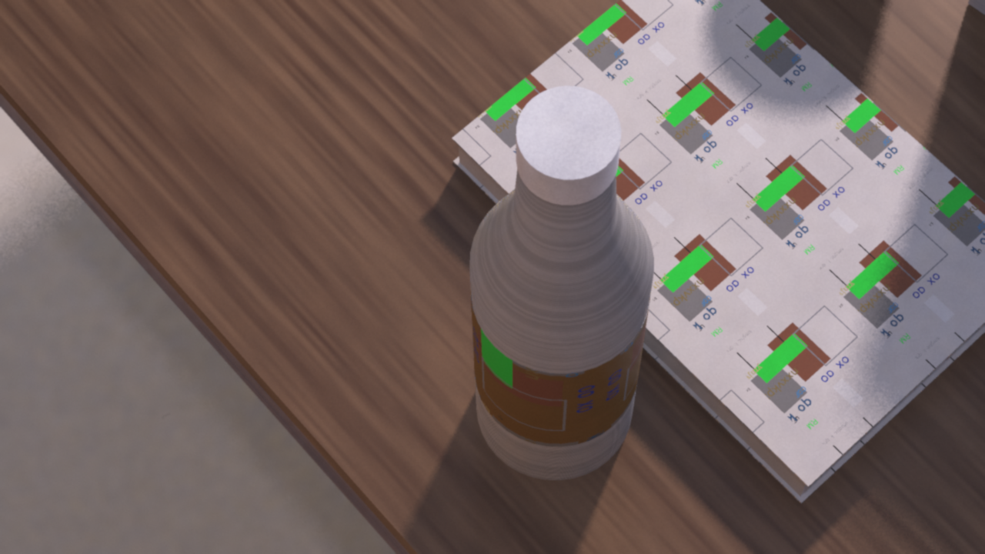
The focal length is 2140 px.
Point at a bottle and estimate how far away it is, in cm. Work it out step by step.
Pixel: (560, 295)
Endpoints: (470, 283), (652, 283)
Apparent size = 652 - 470 = 182 px
Actual size ~ 5.8 cm
Depth = focal length * actual size / apparent size = 2140 * 5.8 / 182 = 68.2 cm
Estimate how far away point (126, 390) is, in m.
1.521
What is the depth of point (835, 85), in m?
0.853
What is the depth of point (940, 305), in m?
0.815
